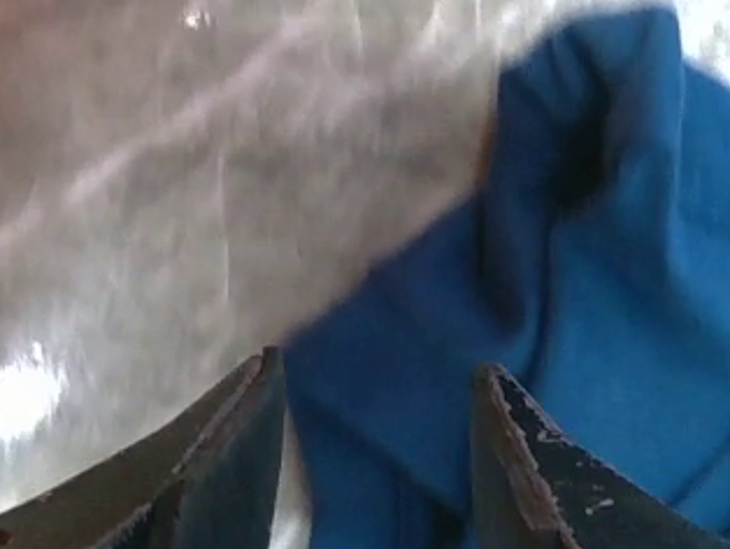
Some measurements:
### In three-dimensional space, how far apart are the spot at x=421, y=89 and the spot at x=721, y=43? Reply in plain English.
I get 62 millimeters.

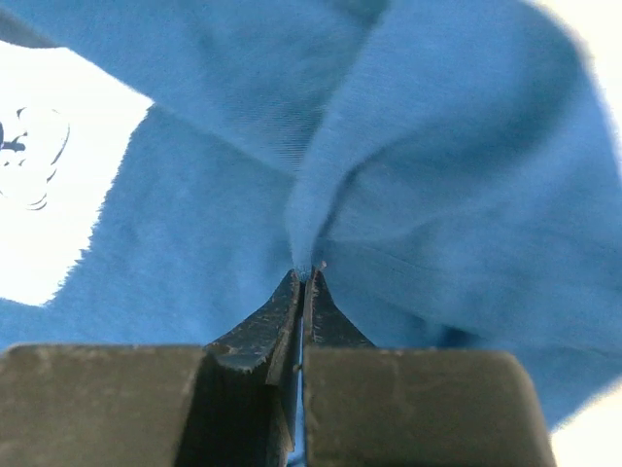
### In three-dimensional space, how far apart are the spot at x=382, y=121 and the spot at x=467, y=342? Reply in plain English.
I get 100 millimeters.

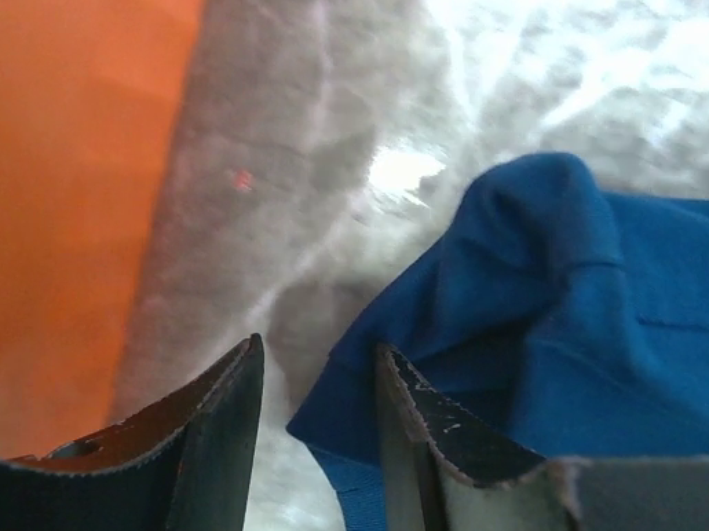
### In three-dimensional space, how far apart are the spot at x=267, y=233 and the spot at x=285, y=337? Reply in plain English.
I get 31 millimeters.

